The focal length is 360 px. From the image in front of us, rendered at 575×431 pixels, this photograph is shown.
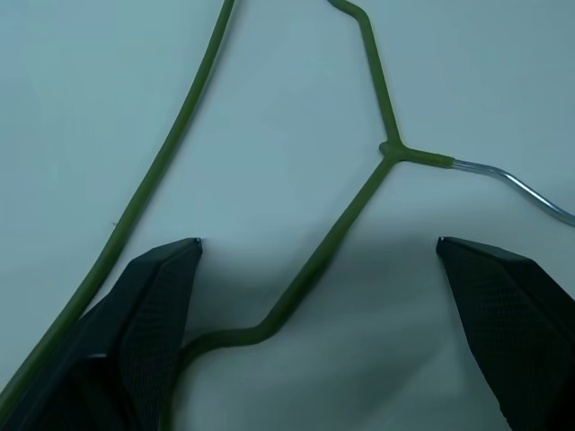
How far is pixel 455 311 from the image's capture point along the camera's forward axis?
98 mm

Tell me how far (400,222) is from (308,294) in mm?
35

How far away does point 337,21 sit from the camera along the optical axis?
14.0 cm

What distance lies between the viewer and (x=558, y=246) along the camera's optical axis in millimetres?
106

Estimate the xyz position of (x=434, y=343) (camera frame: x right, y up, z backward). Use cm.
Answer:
(4.0, -3.4, -9.5)

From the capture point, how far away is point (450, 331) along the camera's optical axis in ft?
0.315

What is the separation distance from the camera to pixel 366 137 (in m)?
0.118

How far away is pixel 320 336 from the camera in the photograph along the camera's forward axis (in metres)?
0.094

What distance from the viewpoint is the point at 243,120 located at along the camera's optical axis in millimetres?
120

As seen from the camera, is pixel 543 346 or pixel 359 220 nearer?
pixel 543 346

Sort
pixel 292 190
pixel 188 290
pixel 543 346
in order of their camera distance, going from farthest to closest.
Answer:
pixel 292 190 > pixel 188 290 > pixel 543 346

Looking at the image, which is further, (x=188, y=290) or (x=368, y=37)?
(x=368, y=37)

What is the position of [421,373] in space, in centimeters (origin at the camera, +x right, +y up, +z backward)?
(3.5, -4.1, -9.3)

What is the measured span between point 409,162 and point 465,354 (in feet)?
0.190

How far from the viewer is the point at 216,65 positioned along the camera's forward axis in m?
0.128

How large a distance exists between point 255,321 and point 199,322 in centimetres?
1.5

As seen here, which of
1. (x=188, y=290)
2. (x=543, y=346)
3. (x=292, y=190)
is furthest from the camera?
(x=292, y=190)

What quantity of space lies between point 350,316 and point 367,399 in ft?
0.068

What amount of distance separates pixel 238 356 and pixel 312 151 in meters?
0.065

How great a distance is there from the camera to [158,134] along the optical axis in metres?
0.117

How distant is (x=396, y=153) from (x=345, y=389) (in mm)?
72

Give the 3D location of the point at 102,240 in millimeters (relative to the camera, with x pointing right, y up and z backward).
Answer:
(-52, -7, -101)
